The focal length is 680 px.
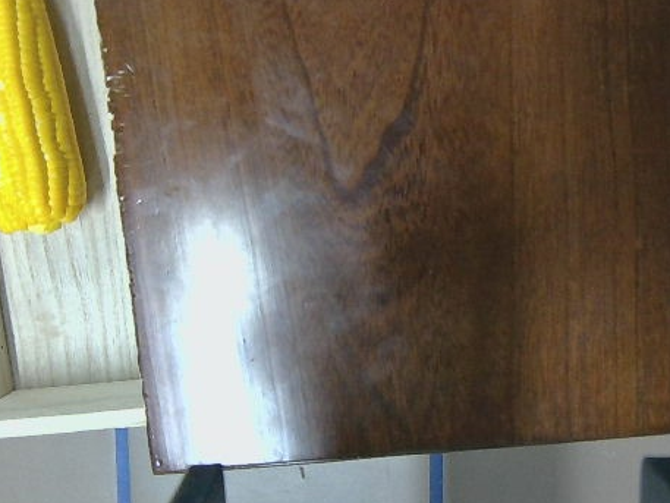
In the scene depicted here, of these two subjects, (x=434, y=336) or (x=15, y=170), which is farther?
(x=15, y=170)

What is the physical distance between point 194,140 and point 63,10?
0.182 m

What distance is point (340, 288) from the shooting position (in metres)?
0.267

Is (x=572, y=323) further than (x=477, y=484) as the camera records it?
No

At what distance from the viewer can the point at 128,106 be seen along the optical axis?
0.264 metres

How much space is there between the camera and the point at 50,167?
340 mm

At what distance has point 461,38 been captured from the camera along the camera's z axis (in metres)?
0.251

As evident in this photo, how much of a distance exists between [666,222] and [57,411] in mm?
290

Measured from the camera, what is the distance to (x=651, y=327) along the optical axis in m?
0.259

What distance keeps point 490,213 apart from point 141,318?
0.471ft

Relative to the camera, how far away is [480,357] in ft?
0.872

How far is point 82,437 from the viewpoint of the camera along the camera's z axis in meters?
0.541

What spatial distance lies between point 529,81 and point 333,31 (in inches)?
3.01

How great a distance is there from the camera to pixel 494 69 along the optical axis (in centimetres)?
25.1

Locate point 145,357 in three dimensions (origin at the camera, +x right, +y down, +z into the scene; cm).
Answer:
(-7.5, 4.2, 27.8)

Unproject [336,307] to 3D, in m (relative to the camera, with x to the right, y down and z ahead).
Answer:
(0.001, 0.022, 0.268)

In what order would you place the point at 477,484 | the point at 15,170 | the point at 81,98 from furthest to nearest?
the point at 477,484
the point at 81,98
the point at 15,170

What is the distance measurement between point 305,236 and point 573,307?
108mm

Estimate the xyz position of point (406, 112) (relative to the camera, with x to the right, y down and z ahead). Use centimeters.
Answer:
(2.7, -5.3, 25.6)

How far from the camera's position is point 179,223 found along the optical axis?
269 millimetres

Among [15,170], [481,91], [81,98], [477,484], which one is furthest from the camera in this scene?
[477,484]

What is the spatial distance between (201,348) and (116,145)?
86 mm

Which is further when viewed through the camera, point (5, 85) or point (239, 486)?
point (239, 486)
